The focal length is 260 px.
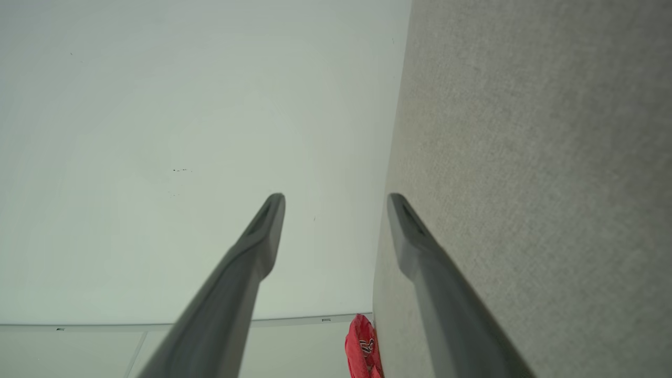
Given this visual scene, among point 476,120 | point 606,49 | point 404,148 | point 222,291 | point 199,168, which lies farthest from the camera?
point 199,168

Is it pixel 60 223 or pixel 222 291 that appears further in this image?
pixel 60 223

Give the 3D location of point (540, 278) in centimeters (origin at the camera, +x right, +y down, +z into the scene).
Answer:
(11.4, 5.1, 13.7)

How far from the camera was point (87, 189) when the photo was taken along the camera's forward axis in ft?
2.309

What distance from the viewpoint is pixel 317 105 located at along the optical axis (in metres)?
0.590

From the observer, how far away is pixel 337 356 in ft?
3.389

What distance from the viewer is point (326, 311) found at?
3.746ft

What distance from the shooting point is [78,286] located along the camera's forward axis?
97.7 cm

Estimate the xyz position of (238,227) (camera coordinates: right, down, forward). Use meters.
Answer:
(-0.306, 0.131, 0.809)

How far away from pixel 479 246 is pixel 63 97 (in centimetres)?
85.5

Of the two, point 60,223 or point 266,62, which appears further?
point 60,223

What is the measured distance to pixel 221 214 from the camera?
77.6 centimetres

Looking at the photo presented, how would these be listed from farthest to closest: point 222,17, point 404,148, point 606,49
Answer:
1. point 222,17
2. point 404,148
3. point 606,49

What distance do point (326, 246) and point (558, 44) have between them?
0.821m

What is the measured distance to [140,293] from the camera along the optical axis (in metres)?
1.005

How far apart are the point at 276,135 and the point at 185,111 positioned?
21.4 cm

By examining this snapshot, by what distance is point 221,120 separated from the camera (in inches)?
23.72

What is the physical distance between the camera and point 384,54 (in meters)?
0.529

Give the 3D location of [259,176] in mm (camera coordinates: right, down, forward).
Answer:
(-206, -28, 698)

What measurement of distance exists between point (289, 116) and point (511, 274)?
54.2cm

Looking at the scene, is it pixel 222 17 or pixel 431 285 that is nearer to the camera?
pixel 431 285

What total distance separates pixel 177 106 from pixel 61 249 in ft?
2.512

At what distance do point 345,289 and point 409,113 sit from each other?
88.4 centimetres
